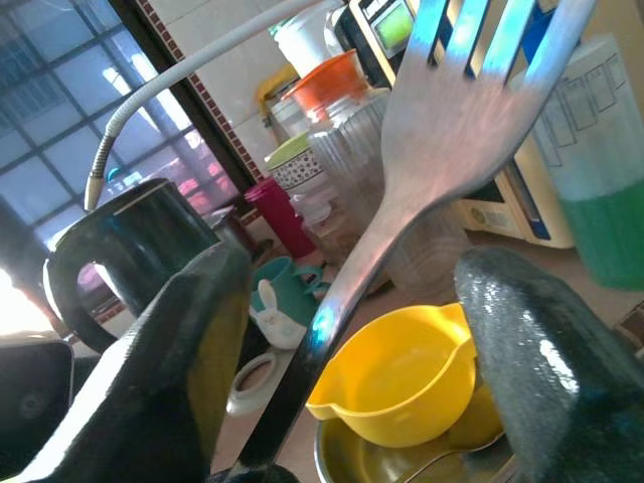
Q: Can you tell how far the fork located at <443, 131> is from the camera in cm? Use a full sentence.
A: The z-distance from the camera to the fork located at <443, 131> is 12.3 centimeters.
Q: 5 centimeters — is the spot at <448, 92> closer than that to the camera? Reply YES or NO.
A: NO
Q: Can you see whether the spot at <279, 437> or the spot at <184, 282> is farther from the camera? Use a full sentence.
A: Checking the spot at <279, 437> against the spot at <184, 282>, the farther from the camera turns out to be the spot at <279, 437>.
Q: Need depth of the spot at <179, 17> from the camera. Give it in cm. Use a full sentence.
A: Measured from the camera, the spot at <179, 17> is 86.9 centimeters away.
Q: Distance of the spot at <471, 263> from the lens in cm? Use a full sentence.
A: Seen from the camera, the spot at <471, 263> lies at a depth of 9.6 centimeters.
Q: Now determine: the spot at <431, 389> or the spot at <284, 151>, which is farther from the camera? Use a full sentence.
A: Out of the spot at <431, 389> and the spot at <284, 151>, the one further from the camera is the spot at <284, 151>.
Q: From the fork located at <443, 131>, how far is the spot at <448, 92> in cm? Use a full sentence.
A: The segment joining the fork located at <443, 131> and the spot at <448, 92> has a length of 1.3 centimeters.
